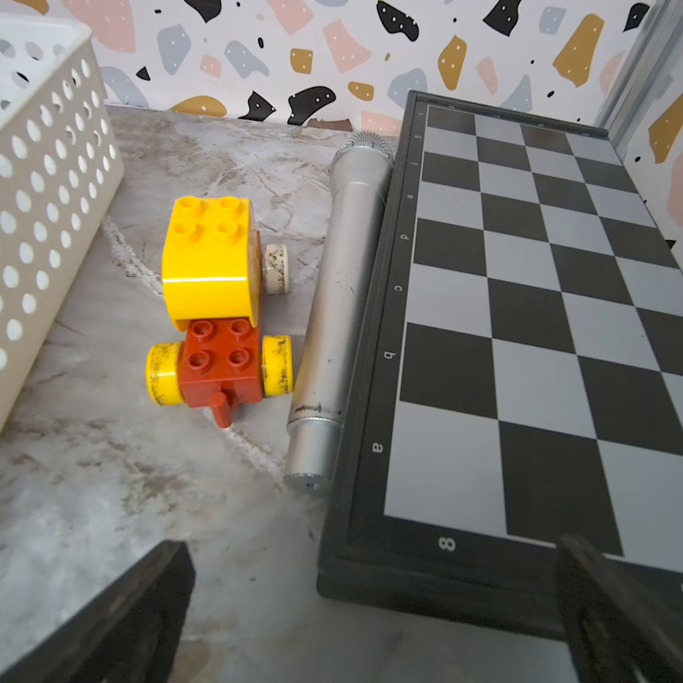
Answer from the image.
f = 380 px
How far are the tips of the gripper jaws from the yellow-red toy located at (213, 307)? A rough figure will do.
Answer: about 11 centimeters
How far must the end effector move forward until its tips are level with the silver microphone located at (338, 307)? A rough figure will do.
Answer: about 11 centimeters
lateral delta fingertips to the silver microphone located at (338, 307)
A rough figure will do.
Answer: left 2 centimeters
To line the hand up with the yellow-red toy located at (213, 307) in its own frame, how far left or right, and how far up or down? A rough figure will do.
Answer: left 7 centimeters, then up 3 centimeters
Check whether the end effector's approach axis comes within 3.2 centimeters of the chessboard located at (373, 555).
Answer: yes
